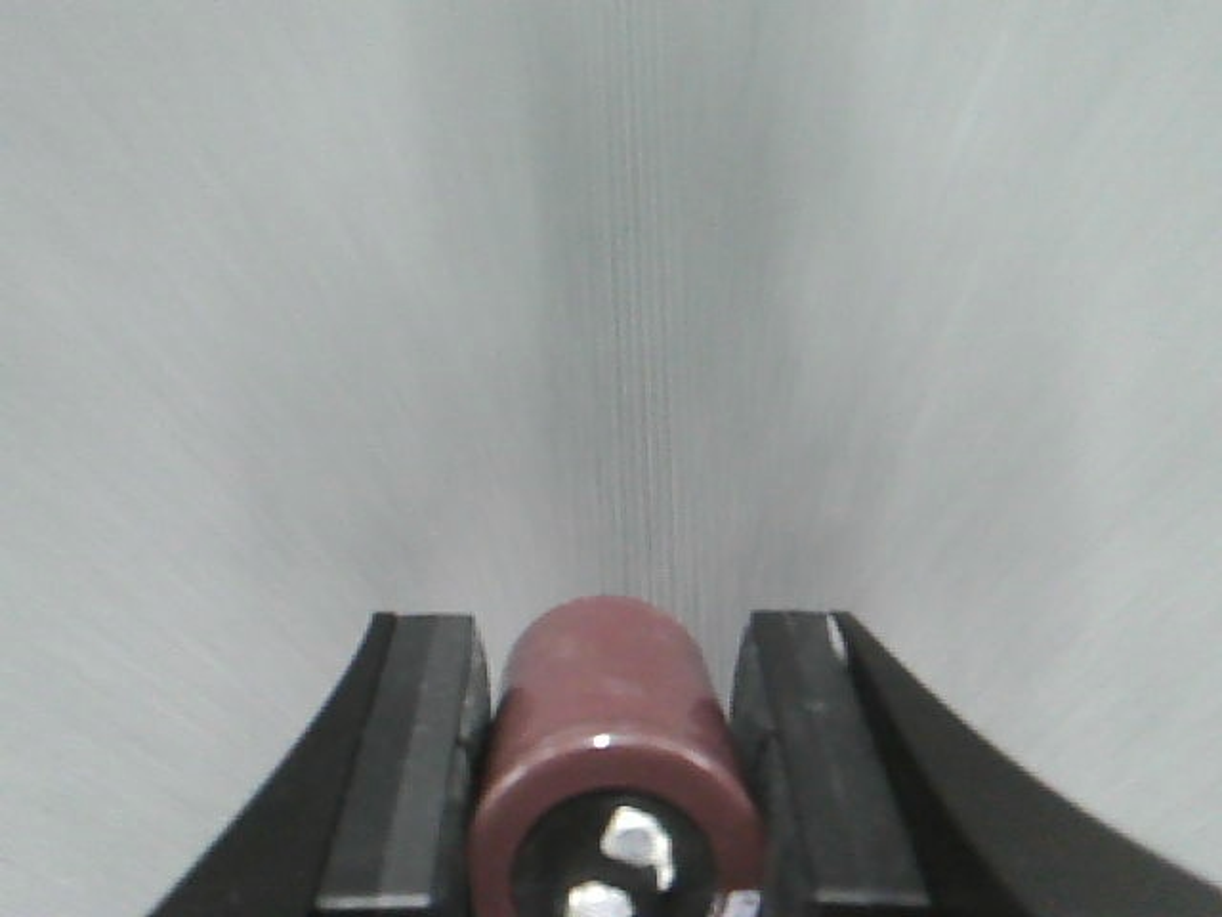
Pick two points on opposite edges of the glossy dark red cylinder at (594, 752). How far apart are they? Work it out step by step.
True span ≈ 2.4 cm
Edge pixels: (488, 765), (729, 737)
Span in pixels = √((729 - 488)² + (765 - 737)²) = 243 px
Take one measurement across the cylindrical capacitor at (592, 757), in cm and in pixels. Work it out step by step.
True span ≈ 2.3 cm
Edge pixels: (489, 757), (734, 757)
Span in pixels = 734 - 489 = 245 px
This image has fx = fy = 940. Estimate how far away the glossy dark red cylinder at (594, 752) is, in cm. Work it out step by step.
Distance = focal length × true span / span in pixels = 940 × 2.4 / 243 = 9.3 cm
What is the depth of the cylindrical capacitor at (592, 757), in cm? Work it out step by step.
Distance = focal length × true span / span in pixels = 940 × 2.3 / 245 = 8.8 cm
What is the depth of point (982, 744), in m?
0.08
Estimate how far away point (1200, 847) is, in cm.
21.0
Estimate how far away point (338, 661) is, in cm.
21.3
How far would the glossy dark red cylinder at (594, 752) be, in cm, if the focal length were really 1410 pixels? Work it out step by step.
Distance = focal length × true span / span in pixels = 1410 × 2.4 / 243 = 13.9 cm
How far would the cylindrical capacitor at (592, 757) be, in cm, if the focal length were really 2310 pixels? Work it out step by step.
Distance = focal length × true span / span in pixels = 2310 × 2.3 / 245 = 21.7 cm
